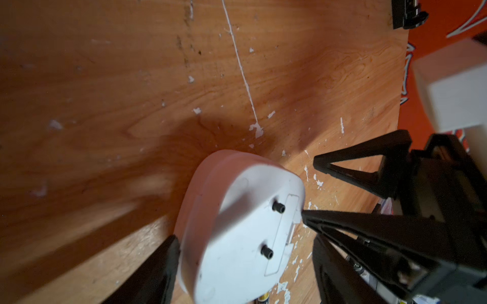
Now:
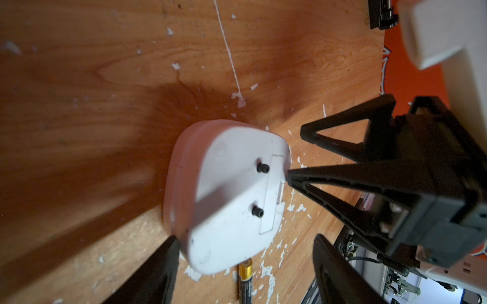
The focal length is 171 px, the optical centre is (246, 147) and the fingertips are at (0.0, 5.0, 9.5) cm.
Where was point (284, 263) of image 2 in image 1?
[299, 277]
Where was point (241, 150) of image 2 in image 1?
[259, 186]
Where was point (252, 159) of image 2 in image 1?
[269, 197]
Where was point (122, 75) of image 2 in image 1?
[148, 130]
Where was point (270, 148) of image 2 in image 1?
[287, 187]
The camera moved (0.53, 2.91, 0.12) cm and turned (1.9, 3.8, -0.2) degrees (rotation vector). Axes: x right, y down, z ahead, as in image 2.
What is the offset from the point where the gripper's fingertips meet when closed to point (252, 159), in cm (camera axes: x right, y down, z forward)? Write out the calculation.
In image 1: (269, 197)
Lens distortion: small
With the camera's turn undone = (269, 197) rotated by (-1.9, -3.8, 0.2) degrees = (258, 203)
Disparity in y = 203 − 159 = 44 px
Pixels from centre = 203 − 147 = 56 px
Depth = (focal length × move down − pixels from centre × move ahead) ÷ disparity = (171 × 2.91 − 56 × 0.12) ÷ 44 = (497.61 − 6.72) ÷ 44 = 490.89 ÷ 44 = 11.2 cm
Right of the camera = (x − centre x) × depth ÷ focal length = (252 − 246) × 11.2 ÷ 171 = 0.4 cm
Down from the camera = (y − centre y) × depth ÷ focal length = (159 − 147) × 11.2 ÷ 171 = 0.8 cm
Offset = (right, down, depth) − fingertips = (0.4, 0.8, 11.2) − (0.0, 5.0, 9.5) = (0.4, -4.2, 1.7) cm
Between the fingers? no
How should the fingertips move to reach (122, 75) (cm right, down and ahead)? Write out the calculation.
In image 1: (148, 130)
Lens distortion: small
With the camera's turn undone = (148, 130) rotated by (-1.9, -3.8, 0.2) degrees = (133, 135)
Disparity in y = 135 − 75 = 60 px
Pixels from centre = 135 − 147 = -12 px
Depth = (focal length × move down − pixels from centre × move ahead) ÷ disparity = (171 × 2.91 − (-12) × 0.12) ÷ 60 = (497.61 − (-1.44)) ÷ 60 = 499.05 ÷ 60 = 8.3 cm
Right of the camera ≈ -6.1 cm
Down from the camera ≈ -3.3 cm
Offset = (right, down, depth) − fingertips = (-6.1, -3.3, 8.3) − (0.0, 5.0, 9.5) = (-6.1, -8.3, -1.2) cm
Between the fingers? no
